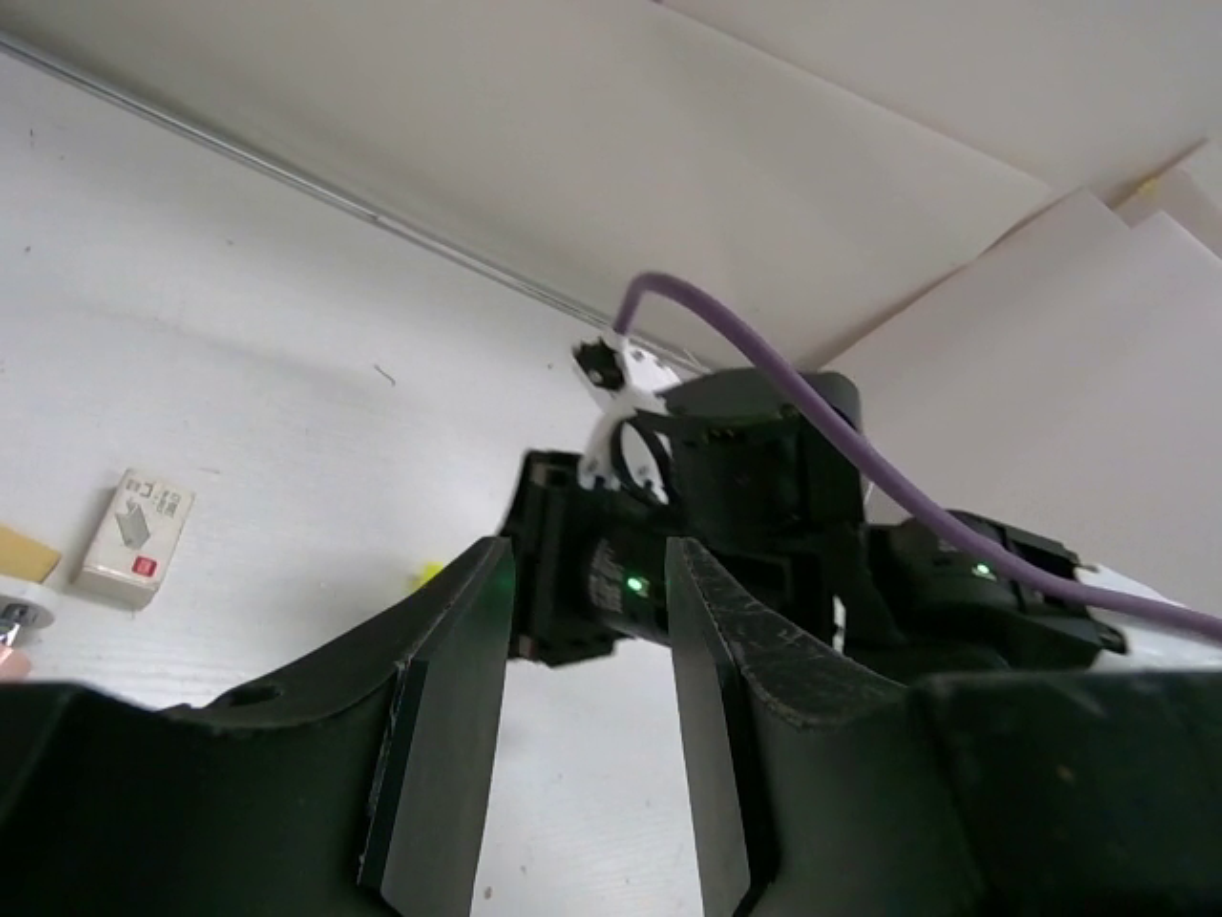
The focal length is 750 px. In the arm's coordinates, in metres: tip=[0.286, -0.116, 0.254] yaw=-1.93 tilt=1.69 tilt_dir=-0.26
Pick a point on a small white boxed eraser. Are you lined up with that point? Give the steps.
Small white boxed eraser: at (134, 545)
Going straight down, the gripper lands at: (173, 889)
Gap right in the picture ≈ -0.073 m
Gap up in the picture ≈ 0.117 m
Picture right, in the arm's axes = (cos(yaw), sin(yaw)) = (cos(-1.93), sin(-1.93)) = (-0.352, -0.936)
Picture up, in the arm's axes = (-sin(yaw), cos(yaw)) = (0.936, -0.352)
Move = gap right · picture right + gap up · picture up = -0.073 · (-0.352, -0.936) + 0.117 · (0.936, -0.352) = (0.135, 0.027) m
New position = tip + move = (0.286, -0.116) + (0.135, 0.027) = (0.421, -0.089) m
Distance to move = √(0.135² + 0.027²) = 0.138 m
Lined up (within 0.02 m)? 0.138 ≥ 0.02, so no
